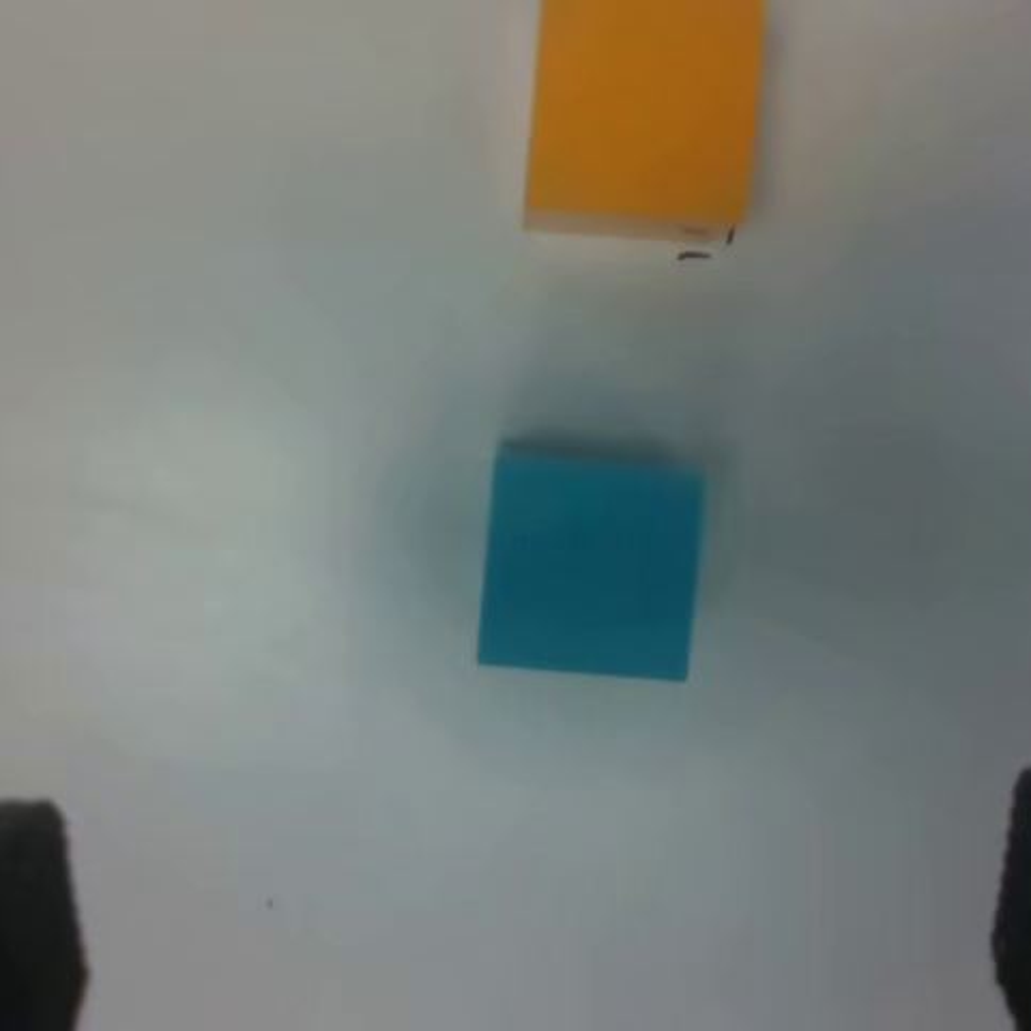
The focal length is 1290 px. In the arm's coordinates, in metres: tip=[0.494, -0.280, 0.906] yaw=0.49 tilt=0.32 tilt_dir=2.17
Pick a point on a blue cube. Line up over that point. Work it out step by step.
Blue cube: pixel (591, 559)
Spot straight below the gripper: (522, 640)
Error right in the image ≈ 0.013 m
Error up in the image ≈ 0.016 m
Image right, in the arm's axes = (cos(yaw), sin(yaw)) = (cos(0.49), sin(0.49)) = (0.882, 0.471)
Image up, in the arm's axes = (-sin(yaw), cos(yaw)) = (-0.471, 0.882)
Move = error right × image right + error up × image up = 0.013 × (0.882, 0.471) + 0.016 × (-0.471, 0.882) = (0.004, 0.020) m
Target = tip + move = (0.494, -0.280) + (0.004, 0.020) = (0.498, -0.260) m
Length of the move = √(0.004² + 0.020²) = 0.02040 m
Lined up before the move (within 0.02 m)? 0.02040 ≥ 0.02, so no
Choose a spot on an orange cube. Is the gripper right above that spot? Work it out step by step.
Orange cube: pixel (645, 110)
Spot straight below the gripper: (522, 640)
Error right in the image ≈ 0.023 m
Error up in the image ≈ 0.096 m
Image right, in the arm's axes = (cos(yaw), sin(yaw)) = (cos(0.49), sin(0.49)) = (0.882, 0.471)
Image up, in the arm's axes = (-sin(yaw), cos(yaw)) = (-0.471, 0.882)
Move = error right × image right + error up × image up = 0.023 × (0.882, 0.471) + 0.096 × (-0.471, 0.882) = (-0.025, 0.096) m
Target = tip + move = (0.494, -0.280) + (-0.025, 0.096) = (0.469, -0.184) m
Length of the move = √((-0.025)² + 0.096²) = 0.099 m
Lined up (within 0.02 m)? 0.099 ≥ 0.02, so no
